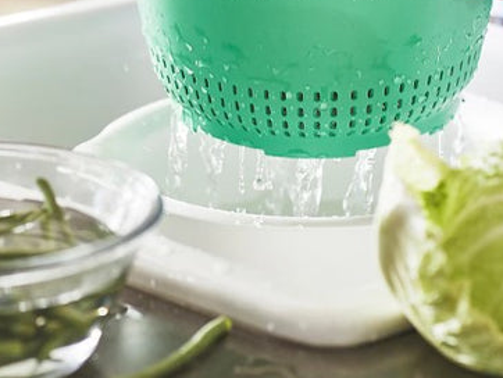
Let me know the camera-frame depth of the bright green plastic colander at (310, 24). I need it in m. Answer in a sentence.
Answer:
From where the picture was taken, the bright green plastic colander at (310, 24) is about 1.36m away.
